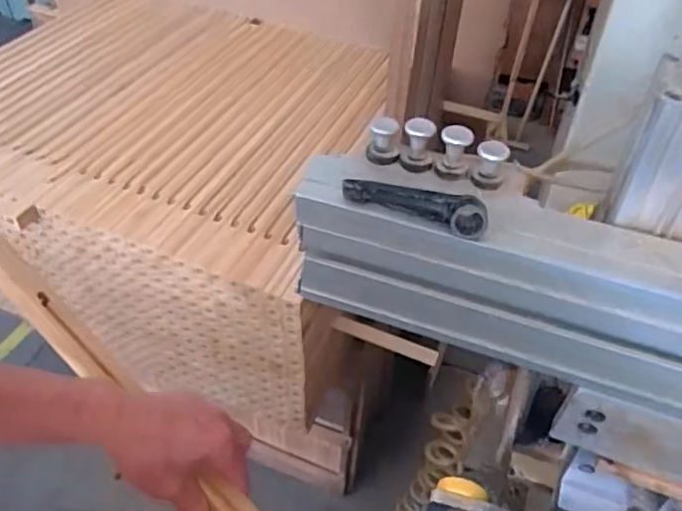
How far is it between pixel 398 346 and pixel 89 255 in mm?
455

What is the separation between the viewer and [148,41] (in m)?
1.184

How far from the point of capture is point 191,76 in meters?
1.103

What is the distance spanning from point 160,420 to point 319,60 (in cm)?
85.6

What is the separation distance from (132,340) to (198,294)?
253mm

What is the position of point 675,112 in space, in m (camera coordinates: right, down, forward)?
(0.181, -0.077, 0.326)

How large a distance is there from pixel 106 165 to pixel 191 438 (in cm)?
54.7

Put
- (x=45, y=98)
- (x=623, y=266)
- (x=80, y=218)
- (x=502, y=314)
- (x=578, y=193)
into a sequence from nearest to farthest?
(x=623, y=266) → (x=502, y=314) → (x=578, y=193) → (x=80, y=218) → (x=45, y=98)

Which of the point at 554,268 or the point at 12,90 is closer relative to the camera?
the point at 554,268

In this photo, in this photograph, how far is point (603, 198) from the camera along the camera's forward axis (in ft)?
1.530

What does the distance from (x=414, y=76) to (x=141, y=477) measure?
622 mm

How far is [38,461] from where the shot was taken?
147.8 centimetres

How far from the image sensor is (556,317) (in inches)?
14.80

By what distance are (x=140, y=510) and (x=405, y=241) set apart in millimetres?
1345

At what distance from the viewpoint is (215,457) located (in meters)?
0.473

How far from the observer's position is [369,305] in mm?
435

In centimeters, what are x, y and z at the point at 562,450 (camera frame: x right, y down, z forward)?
(20.3, 18.0, 55.3)

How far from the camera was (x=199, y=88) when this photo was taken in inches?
42.69

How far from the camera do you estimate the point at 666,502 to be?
1.675 feet

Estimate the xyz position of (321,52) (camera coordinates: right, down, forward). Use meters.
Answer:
(-0.039, -0.395, 1.167)

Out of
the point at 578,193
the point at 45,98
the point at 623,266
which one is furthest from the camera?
the point at 45,98

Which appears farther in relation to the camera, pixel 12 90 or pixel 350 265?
pixel 12 90

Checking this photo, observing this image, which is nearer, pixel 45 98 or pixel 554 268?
pixel 554 268
